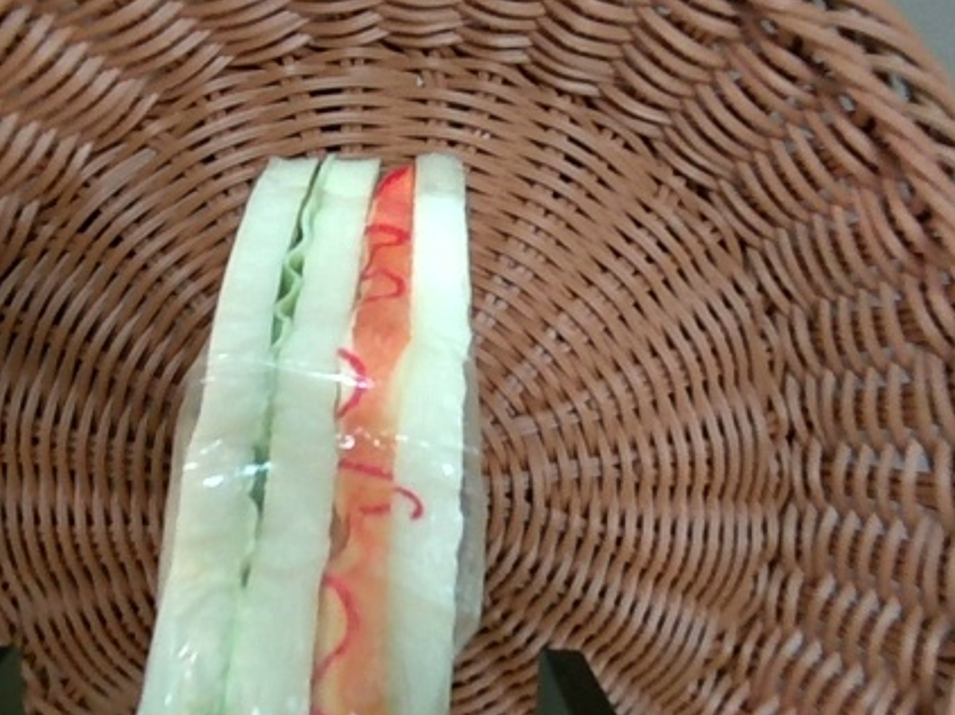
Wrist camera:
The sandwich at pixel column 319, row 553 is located 34mm from the end effector's fingertips.
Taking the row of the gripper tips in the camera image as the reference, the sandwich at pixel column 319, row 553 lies above it.
